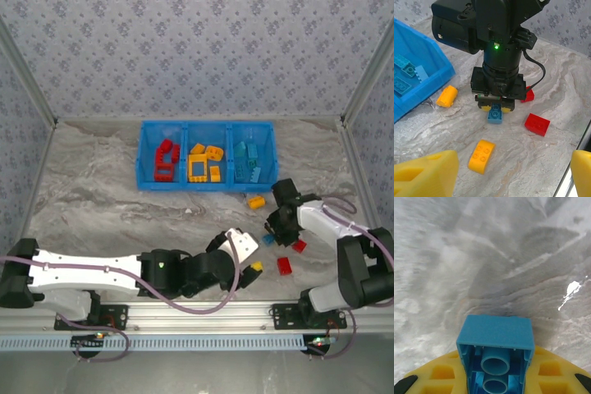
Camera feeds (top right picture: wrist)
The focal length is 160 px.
A gripper closing on the yellow curved lego @ x=481, y=155 needs an opening of about 3cm.
The red brick @ x=537, y=123 has a depth from the camera of 34cm.
At full length, the yellow curved lego @ x=481, y=155 measures close to 6cm.
Checking the yellow brick @ x=447, y=96 against the yellow curved lego @ x=481, y=155, the farther from the camera turns out to be the yellow brick.
